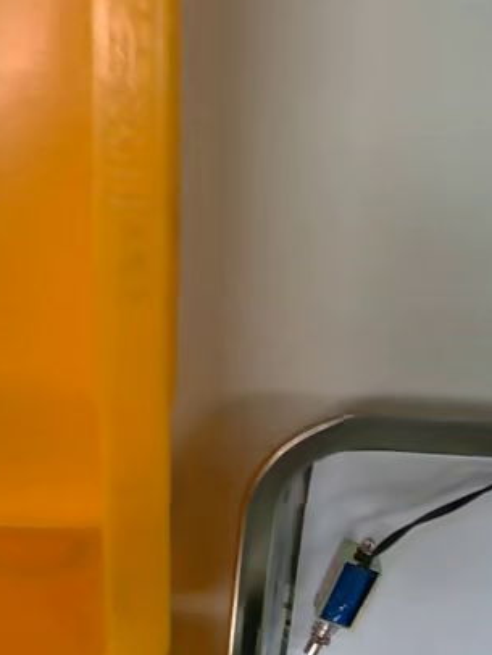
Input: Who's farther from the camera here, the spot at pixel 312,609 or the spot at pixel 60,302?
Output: The spot at pixel 312,609.
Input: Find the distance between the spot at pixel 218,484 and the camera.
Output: ~226 mm.
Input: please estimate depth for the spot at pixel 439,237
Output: ~206 mm.
